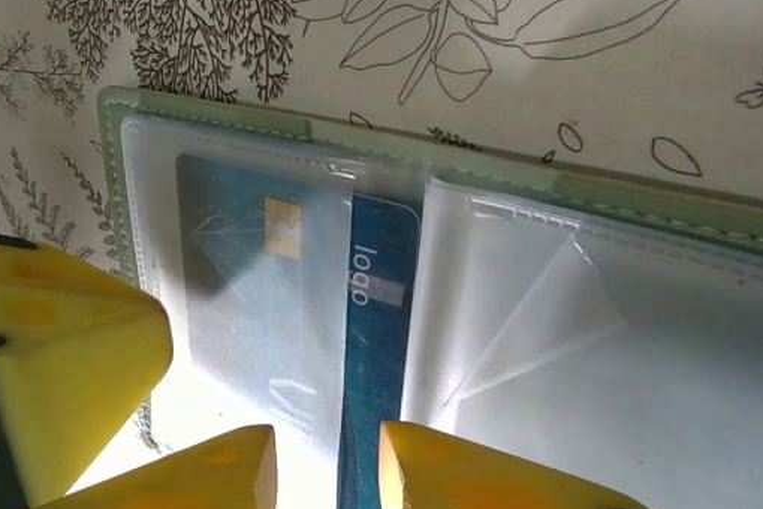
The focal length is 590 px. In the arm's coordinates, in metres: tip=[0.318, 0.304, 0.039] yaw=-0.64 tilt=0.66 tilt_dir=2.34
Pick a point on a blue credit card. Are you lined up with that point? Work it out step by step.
Blue credit card: pixel (379, 364)
Spot straight below the gripper: (401, 383)
Gap right in the image ≈ -0.005 m
Gap up in the image ≈ 0.003 m
Image right, in the arm's axes = (cos(yaw), sin(yaw)) = (cos(-0.64), sin(-0.64)) = (0.802, -0.597)
Image up, in the arm's axes = (-sin(yaw), cos(yaw)) = (0.597, 0.802)
Move = gap right * image right + gap up * image up = -0.005 * (0.802, -0.597) + 0.003 * (0.597, 0.802) = (-0.002, 0.005) m
Goal = tip + move = (0.318, 0.304) + (-0.002, 0.005) = (0.316, 0.309) m
Distance to move = sqrt((-0.002)^2 + 0.005^2) = 0.005 m
Lined up (within 0.02 m)? 0.005 < 0.02, so yes
